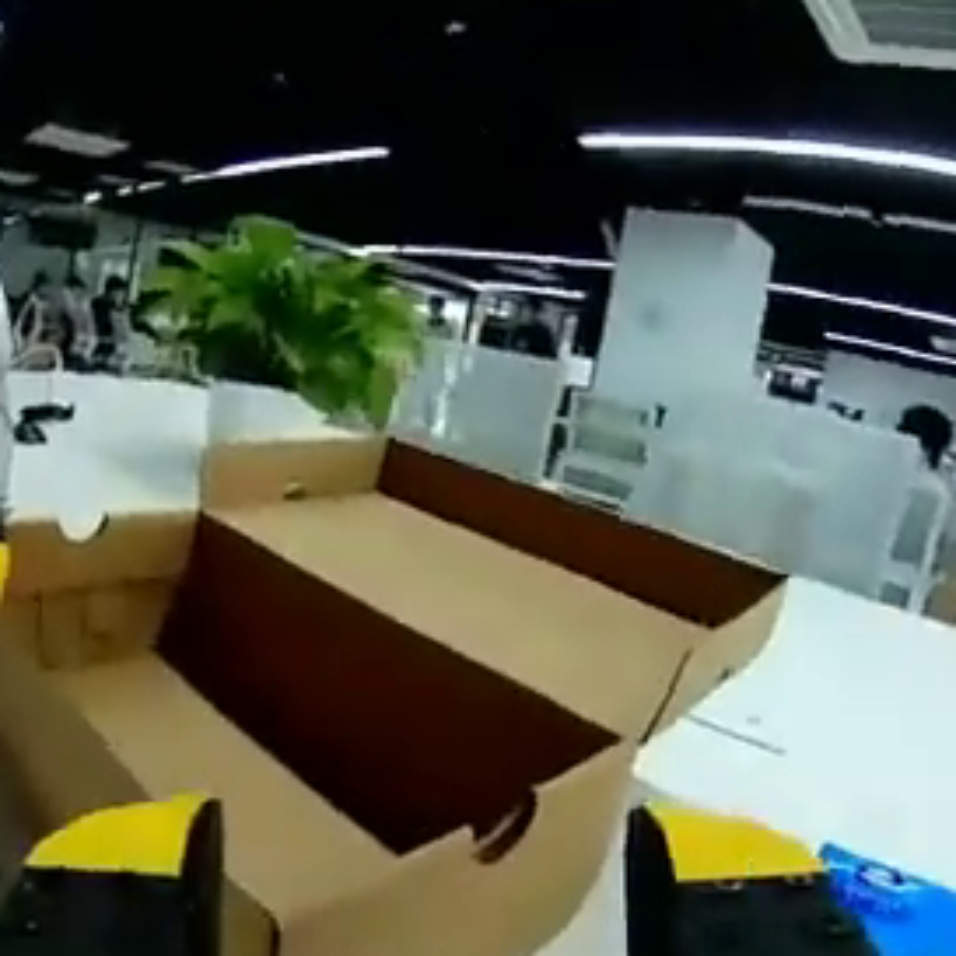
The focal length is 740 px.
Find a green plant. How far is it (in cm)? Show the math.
Position in the image: (264, 309)
Opposite edges: (253, 379), (314, 249)
Span in pixels = sqrt((314 - 253)^2 + (379 - 249)^2) = 144 px
Physical span ≈ 17.8 cm
Distance from the camera = focal length * physical span / span in pixels = 740 * 17.8 / 144 = 91.5 cm
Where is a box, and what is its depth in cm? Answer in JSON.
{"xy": [404, 656], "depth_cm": 31.3}
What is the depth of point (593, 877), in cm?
25.4
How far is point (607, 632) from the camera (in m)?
0.339
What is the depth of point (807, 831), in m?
0.332
